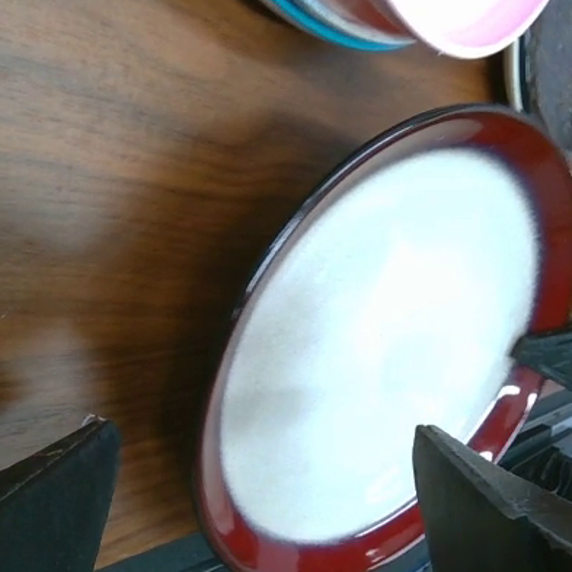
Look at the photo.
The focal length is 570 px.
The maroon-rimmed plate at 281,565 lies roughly 9.7 centimeters from the fingertips.
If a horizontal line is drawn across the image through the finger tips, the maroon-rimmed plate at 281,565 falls below it.
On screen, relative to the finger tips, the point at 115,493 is lower.
